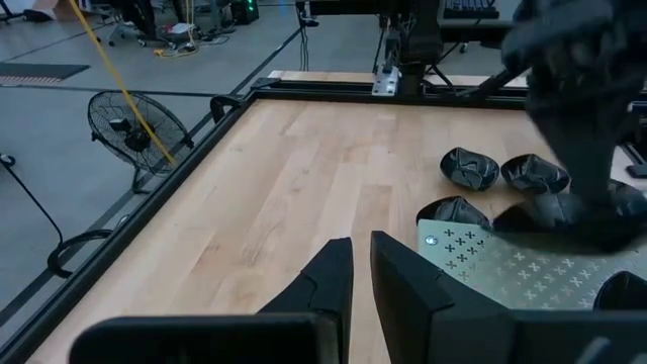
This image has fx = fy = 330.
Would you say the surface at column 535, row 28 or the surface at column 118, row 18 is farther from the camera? the surface at column 118, row 18
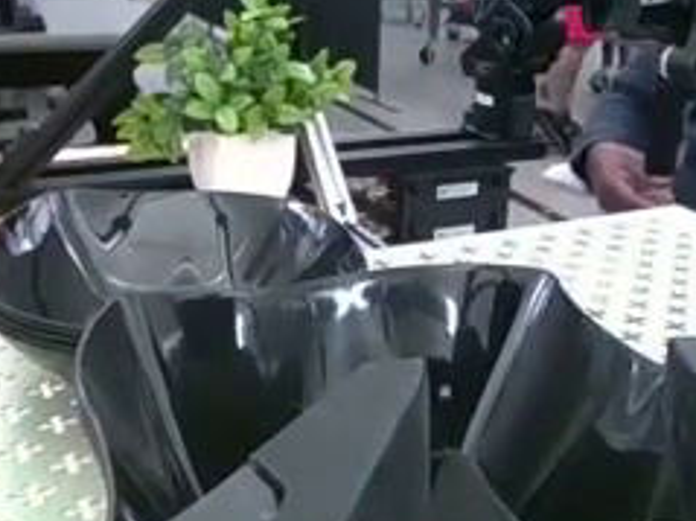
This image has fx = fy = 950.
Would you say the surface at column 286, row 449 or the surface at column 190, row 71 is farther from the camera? the surface at column 190, row 71
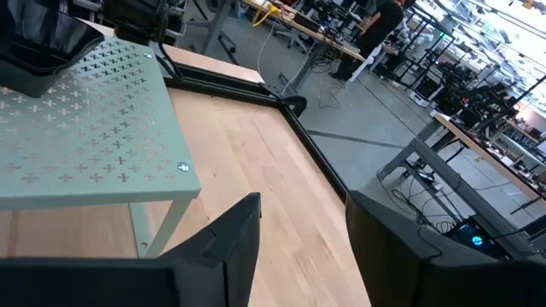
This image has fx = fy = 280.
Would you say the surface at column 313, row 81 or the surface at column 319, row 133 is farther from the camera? the surface at column 313, row 81
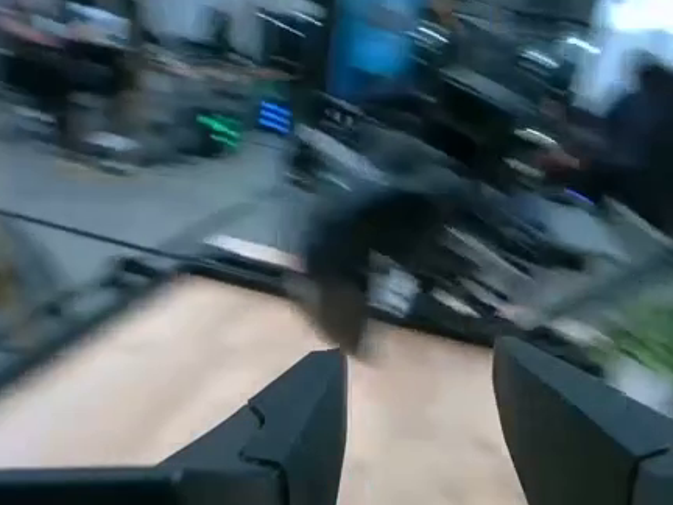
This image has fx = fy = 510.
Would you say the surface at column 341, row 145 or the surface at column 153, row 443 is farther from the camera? the surface at column 153, row 443
